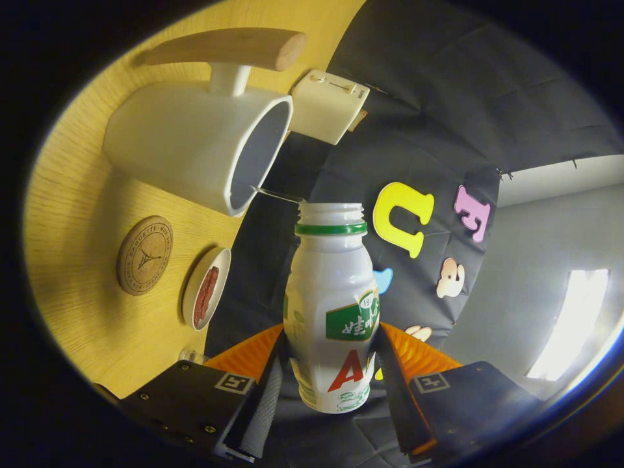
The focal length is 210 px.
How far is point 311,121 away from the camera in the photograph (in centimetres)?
56.7

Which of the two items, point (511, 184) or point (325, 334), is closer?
point (325, 334)

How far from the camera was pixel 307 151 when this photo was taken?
88.6cm

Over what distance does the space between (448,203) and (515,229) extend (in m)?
1.950

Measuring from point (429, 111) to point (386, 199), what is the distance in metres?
0.800

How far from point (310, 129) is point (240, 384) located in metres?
0.710

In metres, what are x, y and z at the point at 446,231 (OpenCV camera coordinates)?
(0.765, -0.022, 1.043)

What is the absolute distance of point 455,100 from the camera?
30.75 inches

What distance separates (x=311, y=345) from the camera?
9.8cm

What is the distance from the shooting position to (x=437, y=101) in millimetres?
852

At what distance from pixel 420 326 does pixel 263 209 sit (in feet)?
3.531

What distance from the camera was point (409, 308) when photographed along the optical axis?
37.80 inches

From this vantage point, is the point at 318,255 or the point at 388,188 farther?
the point at 388,188

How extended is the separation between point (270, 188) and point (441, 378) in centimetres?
87.1

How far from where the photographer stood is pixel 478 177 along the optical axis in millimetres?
1149

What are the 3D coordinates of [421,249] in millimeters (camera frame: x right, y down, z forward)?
(560, 91, 990)

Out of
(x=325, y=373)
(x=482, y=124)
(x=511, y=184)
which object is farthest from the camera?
(x=511, y=184)

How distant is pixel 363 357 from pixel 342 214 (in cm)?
9.4

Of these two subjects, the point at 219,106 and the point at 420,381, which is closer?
the point at 420,381

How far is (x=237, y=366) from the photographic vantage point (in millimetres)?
80

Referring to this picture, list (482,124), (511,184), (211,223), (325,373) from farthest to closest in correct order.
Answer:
(511,184), (482,124), (211,223), (325,373)

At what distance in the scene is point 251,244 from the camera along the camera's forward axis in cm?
82.3

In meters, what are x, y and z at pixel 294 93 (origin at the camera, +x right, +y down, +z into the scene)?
(-0.062, -0.446, 0.466)
